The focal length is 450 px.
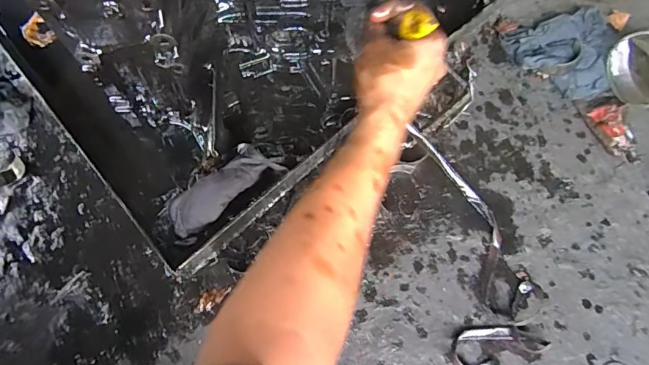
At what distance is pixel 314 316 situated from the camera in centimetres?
27.7

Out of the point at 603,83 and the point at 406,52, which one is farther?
the point at 603,83

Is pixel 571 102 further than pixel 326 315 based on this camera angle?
Yes

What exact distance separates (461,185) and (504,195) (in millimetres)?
61

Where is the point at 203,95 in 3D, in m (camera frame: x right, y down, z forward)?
(-0.159, -0.114, 0.572)

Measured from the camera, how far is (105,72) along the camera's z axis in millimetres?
537

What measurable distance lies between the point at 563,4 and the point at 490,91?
19.3 centimetres

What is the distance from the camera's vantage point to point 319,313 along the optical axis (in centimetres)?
27.9

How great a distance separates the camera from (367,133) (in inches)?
13.70

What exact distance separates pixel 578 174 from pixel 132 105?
59.8cm

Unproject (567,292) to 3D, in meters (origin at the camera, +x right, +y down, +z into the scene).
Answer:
(0.295, 0.134, 0.571)

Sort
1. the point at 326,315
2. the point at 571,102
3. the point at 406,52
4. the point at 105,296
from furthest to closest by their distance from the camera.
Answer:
1. the point at 571,102
2. the point at 105,296
3. the point at 406,52
4. the point at 326,315

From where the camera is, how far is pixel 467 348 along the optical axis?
54.0 centimetres

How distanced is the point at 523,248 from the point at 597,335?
0.124m

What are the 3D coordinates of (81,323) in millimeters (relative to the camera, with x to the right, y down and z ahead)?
(-289, 168, 517)

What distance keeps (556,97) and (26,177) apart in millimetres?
728

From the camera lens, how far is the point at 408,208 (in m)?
0.586

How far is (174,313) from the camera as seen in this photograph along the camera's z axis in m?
0.525

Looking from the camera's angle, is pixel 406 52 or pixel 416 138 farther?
pixel 416 138

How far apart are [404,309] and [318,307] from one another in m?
0.294

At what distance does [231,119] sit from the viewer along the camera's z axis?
1.968 feet

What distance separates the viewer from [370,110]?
0.359 meters

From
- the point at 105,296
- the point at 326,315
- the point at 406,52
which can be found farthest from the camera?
the point at 105,296
